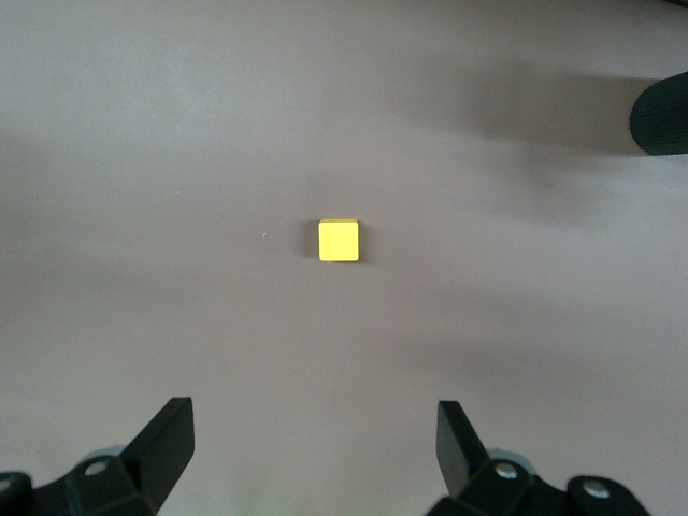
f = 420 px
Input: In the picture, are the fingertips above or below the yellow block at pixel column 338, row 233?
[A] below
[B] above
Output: [A] below
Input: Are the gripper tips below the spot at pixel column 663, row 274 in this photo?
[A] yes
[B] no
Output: [A] yes
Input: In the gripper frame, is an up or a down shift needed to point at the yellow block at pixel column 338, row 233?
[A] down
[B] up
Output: [B] up
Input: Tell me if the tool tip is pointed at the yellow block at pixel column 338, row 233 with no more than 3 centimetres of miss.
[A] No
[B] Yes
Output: [A] No
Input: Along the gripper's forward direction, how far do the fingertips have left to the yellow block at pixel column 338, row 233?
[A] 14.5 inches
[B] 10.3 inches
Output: [A] 14.5 inches
